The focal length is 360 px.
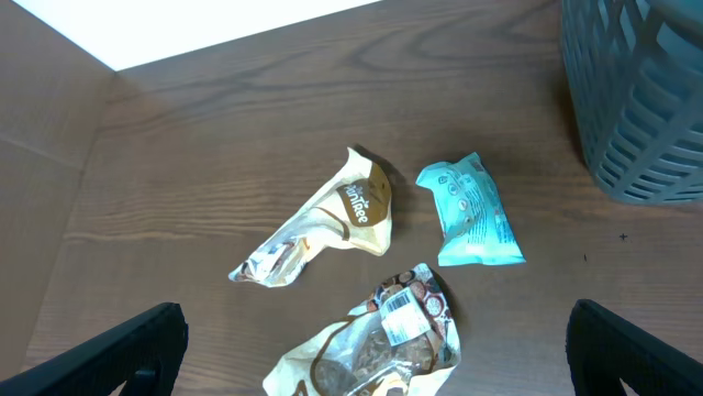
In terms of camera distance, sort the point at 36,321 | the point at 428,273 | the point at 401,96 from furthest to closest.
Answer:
1. the point at 36,321
2. the point at 401,96
3. the point at 428,273

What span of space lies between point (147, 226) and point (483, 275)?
1.596 feet

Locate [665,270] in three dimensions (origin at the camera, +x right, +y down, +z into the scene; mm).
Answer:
(273, 63, 310)

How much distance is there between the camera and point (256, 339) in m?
0.422

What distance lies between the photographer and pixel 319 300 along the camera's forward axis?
0.410 m

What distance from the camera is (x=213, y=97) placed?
23.11 inches

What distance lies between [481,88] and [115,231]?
0.582 metres

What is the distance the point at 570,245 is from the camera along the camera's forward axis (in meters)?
0.341

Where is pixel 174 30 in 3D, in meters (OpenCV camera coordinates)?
(-0.310, -0.288, 0.607)

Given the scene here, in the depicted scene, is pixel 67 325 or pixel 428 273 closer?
pixel 428 273

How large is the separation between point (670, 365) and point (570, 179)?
13.54 inches

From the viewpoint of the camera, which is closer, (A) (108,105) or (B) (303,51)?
(B) (303,51)

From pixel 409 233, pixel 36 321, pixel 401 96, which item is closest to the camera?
pixel 409 233

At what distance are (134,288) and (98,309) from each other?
72mm

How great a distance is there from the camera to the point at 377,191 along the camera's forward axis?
15.55 inches

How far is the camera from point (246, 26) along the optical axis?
592 mm

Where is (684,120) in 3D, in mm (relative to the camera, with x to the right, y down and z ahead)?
(165, -39, 176)

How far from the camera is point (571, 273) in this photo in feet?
1.093

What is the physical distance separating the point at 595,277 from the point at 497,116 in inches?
7.70

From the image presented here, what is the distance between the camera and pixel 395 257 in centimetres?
39.6

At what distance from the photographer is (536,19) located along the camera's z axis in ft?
1.412

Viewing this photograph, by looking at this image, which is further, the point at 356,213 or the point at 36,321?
the point at 36,321

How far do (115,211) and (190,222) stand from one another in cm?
16.8
